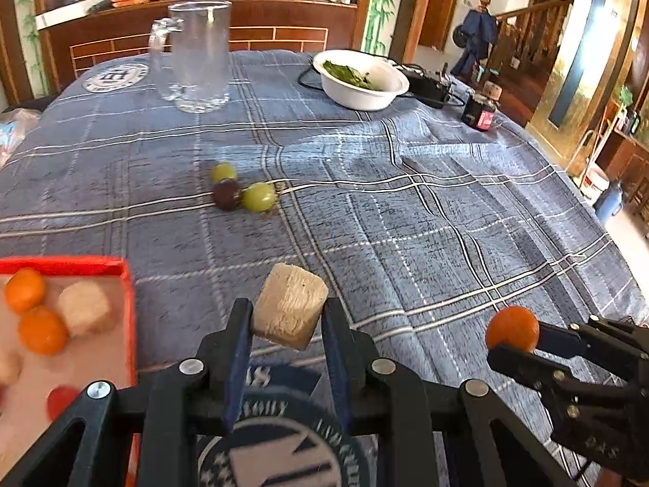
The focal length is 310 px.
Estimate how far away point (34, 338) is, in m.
0.14
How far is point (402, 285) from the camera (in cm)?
23.7
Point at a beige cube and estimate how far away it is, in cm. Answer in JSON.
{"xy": [292, 297], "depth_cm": 11.0}
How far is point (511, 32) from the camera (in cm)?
225.6
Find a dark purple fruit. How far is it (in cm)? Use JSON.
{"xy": [227, 194], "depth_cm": 26.2}
